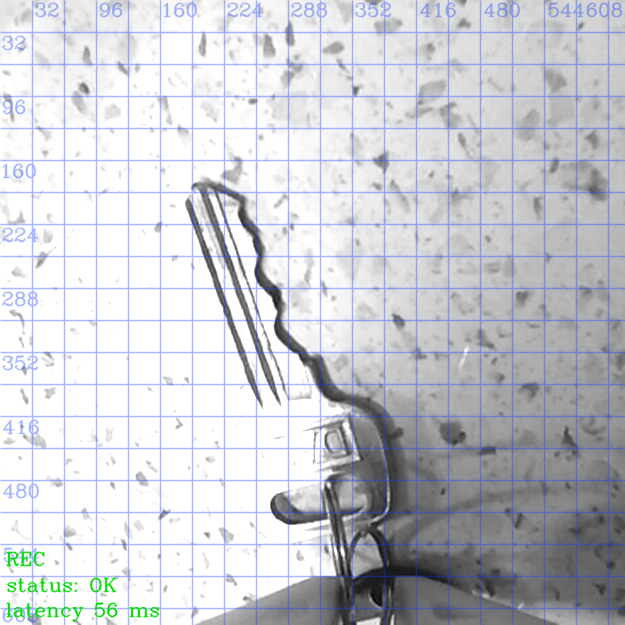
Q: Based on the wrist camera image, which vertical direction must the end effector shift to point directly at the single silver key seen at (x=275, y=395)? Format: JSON {"estimate": "up"}
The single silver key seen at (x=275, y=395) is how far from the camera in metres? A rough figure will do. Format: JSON {"estimate_m": 0.10}
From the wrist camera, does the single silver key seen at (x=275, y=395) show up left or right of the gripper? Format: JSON {"estimate": "left"}
